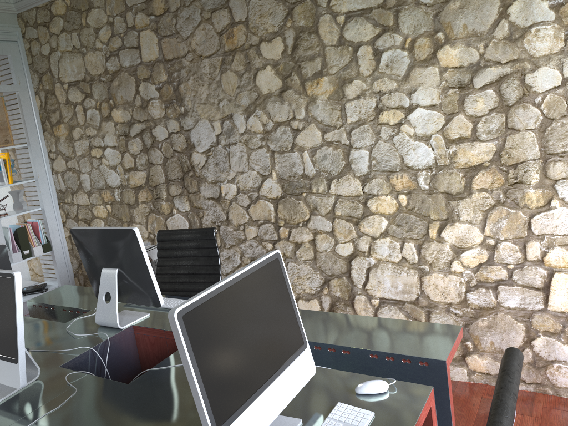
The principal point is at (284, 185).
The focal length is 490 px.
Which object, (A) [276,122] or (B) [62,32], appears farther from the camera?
(B) [62,32]

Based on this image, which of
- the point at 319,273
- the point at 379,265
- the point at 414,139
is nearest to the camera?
the point at 414,139

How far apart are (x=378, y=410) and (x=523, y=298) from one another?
1444 mm

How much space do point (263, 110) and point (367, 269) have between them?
118 centimetres

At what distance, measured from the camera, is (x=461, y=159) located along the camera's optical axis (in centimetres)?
255

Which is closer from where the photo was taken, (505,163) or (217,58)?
(505,163)

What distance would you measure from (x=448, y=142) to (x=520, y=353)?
1.60 meters

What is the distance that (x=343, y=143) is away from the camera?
288 cm

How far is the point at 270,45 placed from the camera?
299cm

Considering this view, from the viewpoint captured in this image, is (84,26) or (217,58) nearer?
(217,58)

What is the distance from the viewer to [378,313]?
298 cm

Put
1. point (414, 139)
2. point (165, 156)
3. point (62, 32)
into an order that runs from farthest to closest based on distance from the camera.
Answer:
point (62, 32)
point (165, 156)
point (414, 139)

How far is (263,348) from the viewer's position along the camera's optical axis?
1388 mm

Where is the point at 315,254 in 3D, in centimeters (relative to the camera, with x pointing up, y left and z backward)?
(-44, -20, -313)

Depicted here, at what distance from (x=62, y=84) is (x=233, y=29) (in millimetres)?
1817

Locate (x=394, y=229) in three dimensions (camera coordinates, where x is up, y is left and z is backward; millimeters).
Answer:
(-255, -632, -2821)

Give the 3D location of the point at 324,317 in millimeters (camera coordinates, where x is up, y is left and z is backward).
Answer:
(-577, -176, -2147)

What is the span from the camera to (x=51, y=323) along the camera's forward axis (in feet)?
8.37

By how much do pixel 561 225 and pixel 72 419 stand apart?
2248mm

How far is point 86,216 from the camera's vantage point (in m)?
4.27

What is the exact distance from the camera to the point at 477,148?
250cm

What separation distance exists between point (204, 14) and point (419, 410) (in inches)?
105

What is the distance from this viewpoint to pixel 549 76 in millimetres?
2274
